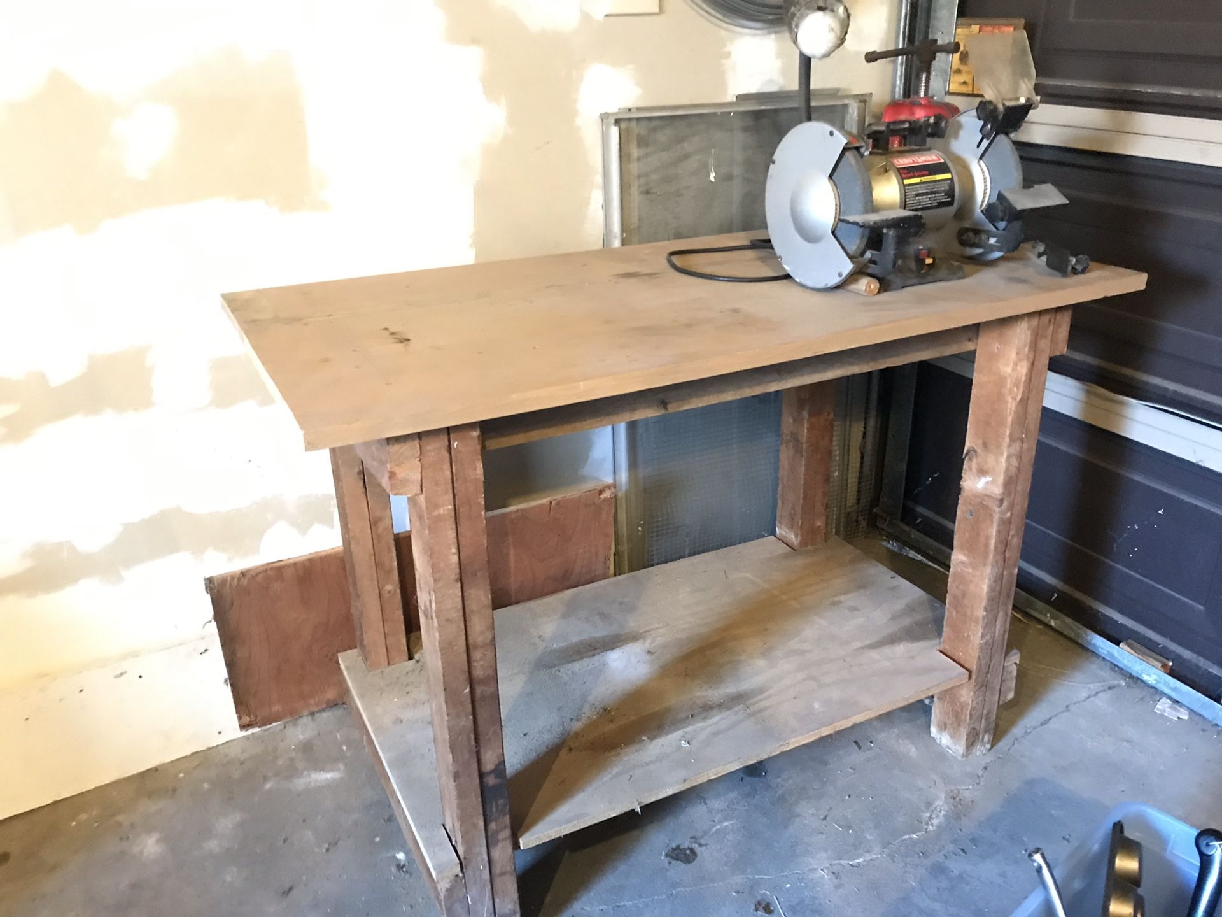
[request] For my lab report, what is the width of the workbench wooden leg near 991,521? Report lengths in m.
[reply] Approximately 0.10 metres.
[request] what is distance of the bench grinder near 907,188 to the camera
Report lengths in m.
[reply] Around 1.94 metres.
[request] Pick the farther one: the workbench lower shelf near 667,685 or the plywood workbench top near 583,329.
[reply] That's the workbench lower shelf.
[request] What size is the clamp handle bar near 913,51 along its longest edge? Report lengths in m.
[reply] Around 0.15 metres, longest side.
